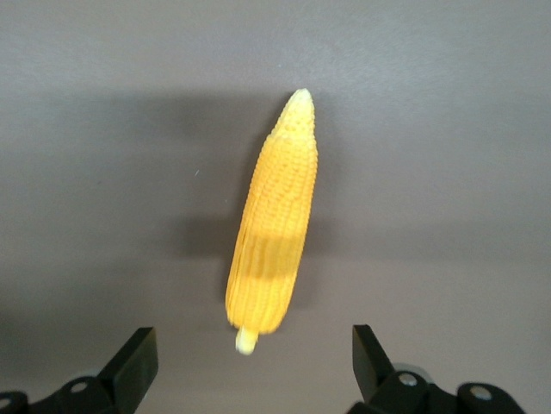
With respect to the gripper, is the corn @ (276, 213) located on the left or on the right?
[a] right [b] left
a
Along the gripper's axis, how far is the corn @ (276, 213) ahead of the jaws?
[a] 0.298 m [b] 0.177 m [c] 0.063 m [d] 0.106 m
c
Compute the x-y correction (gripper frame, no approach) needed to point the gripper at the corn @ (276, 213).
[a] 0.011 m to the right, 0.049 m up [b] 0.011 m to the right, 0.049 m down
a
